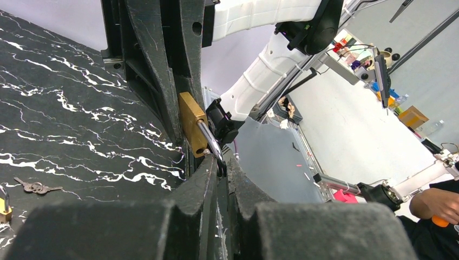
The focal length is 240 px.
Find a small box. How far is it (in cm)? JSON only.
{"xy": [412, 117], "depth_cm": 207.0}
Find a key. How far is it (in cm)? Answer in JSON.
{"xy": [42, 190], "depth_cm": 35.0}
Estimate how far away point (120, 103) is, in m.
0.567
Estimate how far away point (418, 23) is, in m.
2.421
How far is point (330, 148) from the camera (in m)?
2.610
